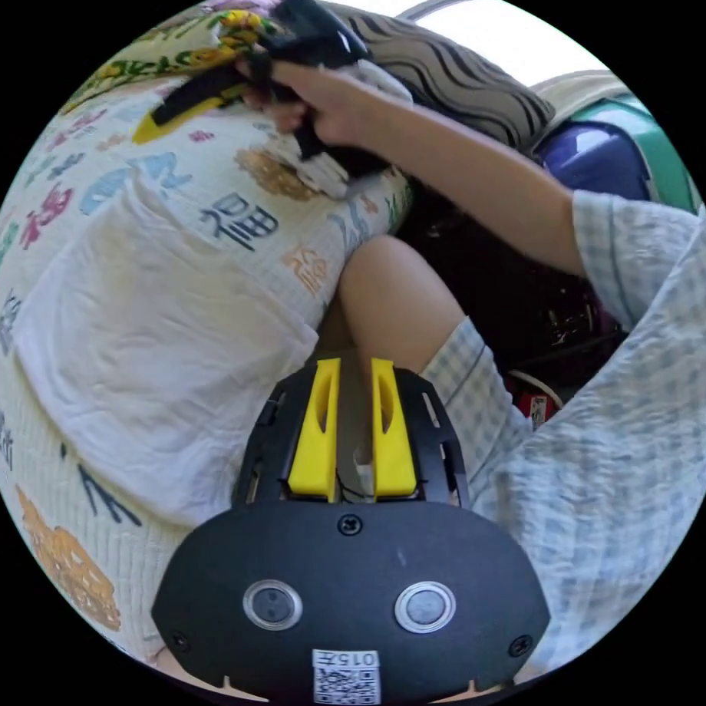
Prompt: what depth is the point at [202, 473] at
No need to be exact. Tell me briefly.
Response: Around 166 mm.

Prompt: What distance is the point at [200, 519] from the camera at? No need to be exact. Tell me briefly.
Response: Roughly 149 mm from the viewpoint.

Prompt: Hey, which is nearer the camera, the point at [391, 255] or the point at [393, 222]? Answer in a sentence.
Response: The point at [391, 255] is nearer the lens.

Prompt: am i right that the point at [216, 255] is further from camera than the point at [169, 427]
Return a boolean.
Response: true

Prompt: How far into the scene is the point at [479, 428], counting from the camera? No need to be exact. Tell me briefly.
Response: 218 mm, roughly.

